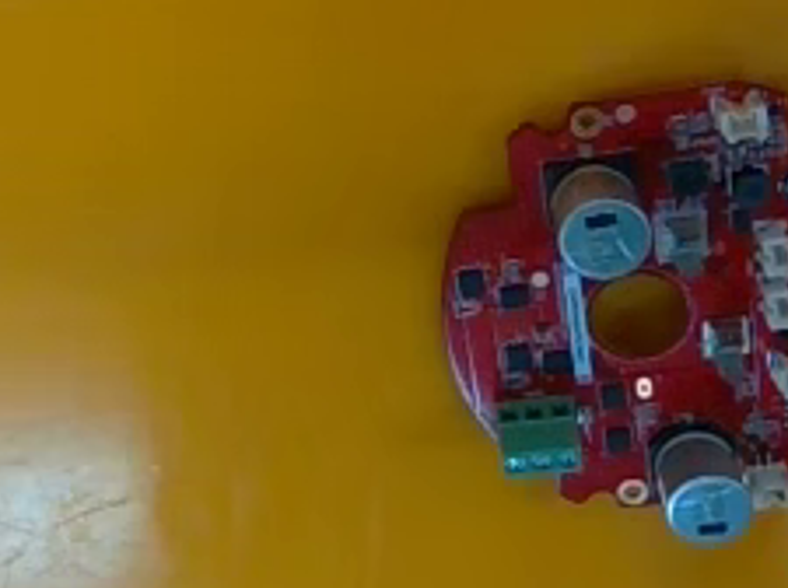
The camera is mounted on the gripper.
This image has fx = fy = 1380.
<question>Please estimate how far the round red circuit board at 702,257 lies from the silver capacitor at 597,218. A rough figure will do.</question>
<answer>3 centimeters or so.</answer>
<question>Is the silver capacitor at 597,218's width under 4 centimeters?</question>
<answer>yes</answer>
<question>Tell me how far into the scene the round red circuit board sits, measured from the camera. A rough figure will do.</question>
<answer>Estimated at 25 centimeters.</answer>
